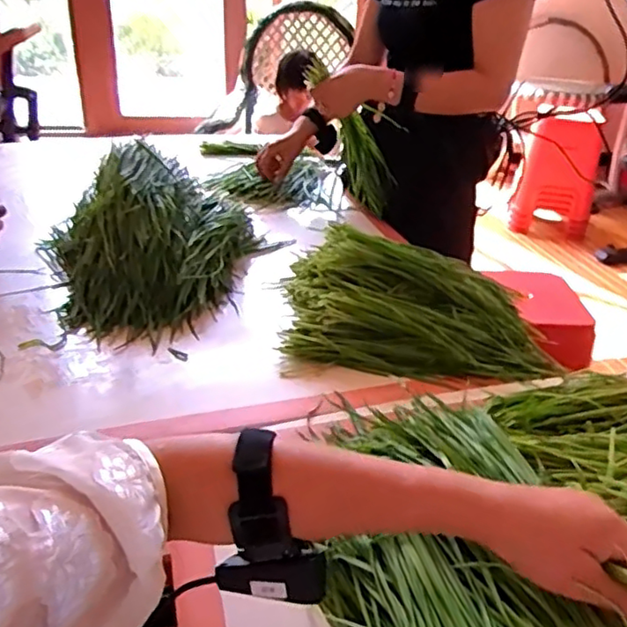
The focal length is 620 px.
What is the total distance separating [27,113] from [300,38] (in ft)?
4.054

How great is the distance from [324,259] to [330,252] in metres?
0.013

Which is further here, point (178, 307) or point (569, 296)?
point (569, 296)

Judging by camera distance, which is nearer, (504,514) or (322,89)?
(504,514)

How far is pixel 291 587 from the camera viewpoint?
0.408 m

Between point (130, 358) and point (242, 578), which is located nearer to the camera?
point (242, 578)

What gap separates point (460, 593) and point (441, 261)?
0.497 metres

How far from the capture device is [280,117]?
2.201 metres

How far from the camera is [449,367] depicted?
747 millimetres

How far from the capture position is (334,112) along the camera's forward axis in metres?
1.075

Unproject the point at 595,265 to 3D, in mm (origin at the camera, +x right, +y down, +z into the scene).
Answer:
(1195, -203, 2644)

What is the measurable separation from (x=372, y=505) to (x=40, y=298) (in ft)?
2.168

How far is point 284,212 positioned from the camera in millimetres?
1221

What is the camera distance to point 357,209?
3.985ft

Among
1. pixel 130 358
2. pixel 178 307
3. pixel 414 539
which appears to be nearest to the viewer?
pixel 414 539

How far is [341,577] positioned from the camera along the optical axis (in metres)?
0.490

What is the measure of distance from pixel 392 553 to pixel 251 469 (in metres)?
0.154

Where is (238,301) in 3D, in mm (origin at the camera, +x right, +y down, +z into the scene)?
(-109, -17, 901)

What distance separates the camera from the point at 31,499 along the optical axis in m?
0.306

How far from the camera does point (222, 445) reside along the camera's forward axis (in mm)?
402

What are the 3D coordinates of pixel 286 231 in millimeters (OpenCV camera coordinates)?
(-50, -154, 1166)

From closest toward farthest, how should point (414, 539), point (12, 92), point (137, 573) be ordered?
point (137, 573), point (414, 539), point (12, 92)

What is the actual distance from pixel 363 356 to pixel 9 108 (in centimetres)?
241.2
